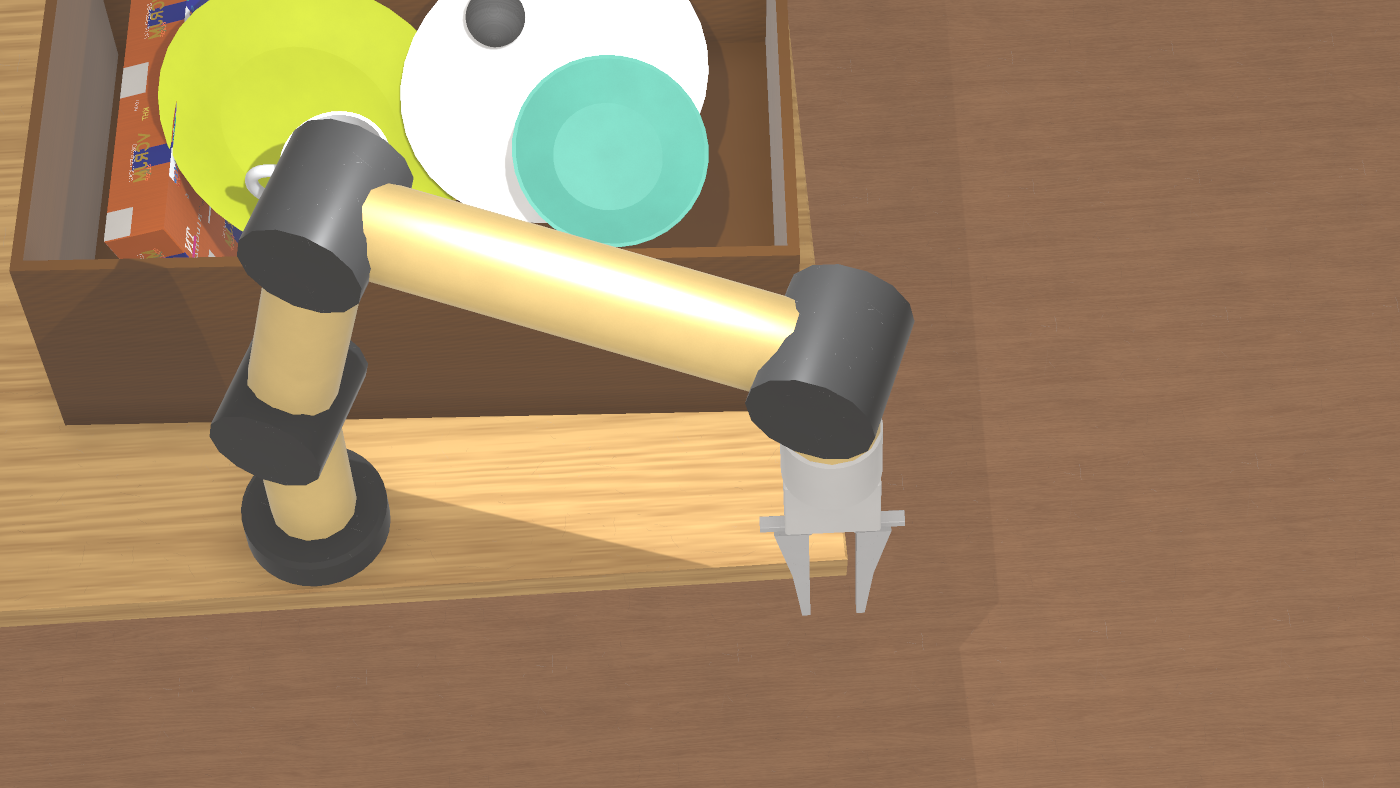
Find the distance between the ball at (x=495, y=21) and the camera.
about 2.31 m

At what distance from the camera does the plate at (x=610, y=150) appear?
about 2.26 m

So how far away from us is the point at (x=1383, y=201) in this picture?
about 3.60 m

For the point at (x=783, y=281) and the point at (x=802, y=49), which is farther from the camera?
the point at (x=802, y=49)

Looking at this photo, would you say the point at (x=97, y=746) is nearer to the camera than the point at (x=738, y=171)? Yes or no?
no

